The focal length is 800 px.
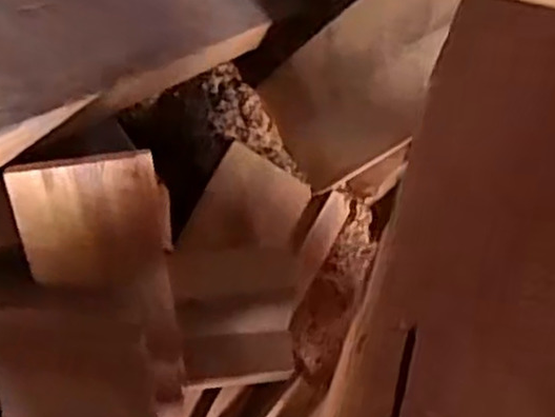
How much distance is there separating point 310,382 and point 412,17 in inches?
21.89

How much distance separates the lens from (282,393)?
1212mm

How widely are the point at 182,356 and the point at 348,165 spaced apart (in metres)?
0.399

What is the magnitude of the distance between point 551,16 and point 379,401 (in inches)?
10.41

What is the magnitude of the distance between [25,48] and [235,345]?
472 mm

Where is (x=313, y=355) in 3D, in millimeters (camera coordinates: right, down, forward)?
(58, 235, 1260)

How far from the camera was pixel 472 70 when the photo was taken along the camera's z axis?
51.6 cm

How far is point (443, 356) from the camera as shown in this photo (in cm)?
47.1

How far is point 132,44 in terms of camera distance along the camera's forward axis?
1028mm

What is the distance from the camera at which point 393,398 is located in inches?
19.09

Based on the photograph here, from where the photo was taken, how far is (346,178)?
124.7 cm

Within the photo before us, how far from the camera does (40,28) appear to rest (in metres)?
0.972

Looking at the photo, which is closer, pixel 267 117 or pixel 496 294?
pixel 496 294

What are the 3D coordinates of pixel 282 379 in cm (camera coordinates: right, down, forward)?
(0.7, 25.8, 118.7)

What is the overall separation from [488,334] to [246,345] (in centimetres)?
67.7

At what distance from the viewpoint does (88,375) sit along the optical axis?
97.6cm

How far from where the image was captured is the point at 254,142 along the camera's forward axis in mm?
1283

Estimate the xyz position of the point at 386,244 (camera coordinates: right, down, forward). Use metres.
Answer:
(0.071, 0.024, 0.516)

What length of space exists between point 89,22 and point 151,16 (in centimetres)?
9.6
